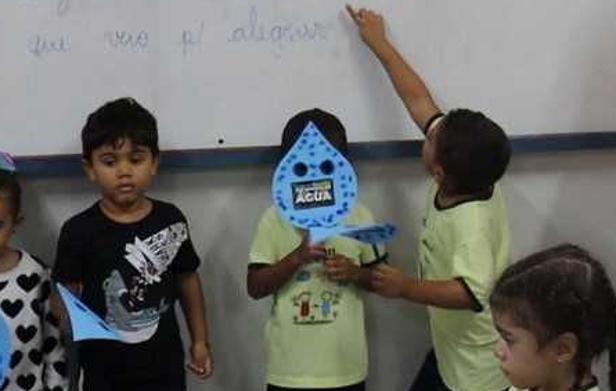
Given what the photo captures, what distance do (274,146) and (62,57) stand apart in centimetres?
55

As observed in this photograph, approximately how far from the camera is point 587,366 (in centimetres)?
196

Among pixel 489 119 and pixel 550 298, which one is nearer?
pixel 550 298

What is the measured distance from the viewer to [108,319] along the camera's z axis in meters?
2.89

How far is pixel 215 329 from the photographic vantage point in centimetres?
317

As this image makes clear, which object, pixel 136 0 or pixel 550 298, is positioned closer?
pixel 550 298

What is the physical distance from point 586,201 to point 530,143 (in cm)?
24

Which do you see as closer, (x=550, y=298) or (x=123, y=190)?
(x=550, y=298)

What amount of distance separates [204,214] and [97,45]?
485 mm

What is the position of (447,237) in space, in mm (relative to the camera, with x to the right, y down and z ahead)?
(324, 98, 2852)

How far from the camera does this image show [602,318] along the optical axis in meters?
1.98

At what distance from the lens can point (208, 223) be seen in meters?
3.11

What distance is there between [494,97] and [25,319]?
4.12 ft

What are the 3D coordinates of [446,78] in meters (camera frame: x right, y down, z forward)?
(0.35, -0.30, 3.10)

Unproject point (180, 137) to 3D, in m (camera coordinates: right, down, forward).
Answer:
(-0.31, -0.14, 3.06)

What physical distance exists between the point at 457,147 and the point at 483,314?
0.40 metres

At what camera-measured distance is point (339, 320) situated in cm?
295

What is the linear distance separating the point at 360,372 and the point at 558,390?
106 centimetres

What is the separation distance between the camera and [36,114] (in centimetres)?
302

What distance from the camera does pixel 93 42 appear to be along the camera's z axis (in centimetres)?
301

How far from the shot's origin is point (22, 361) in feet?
9.46
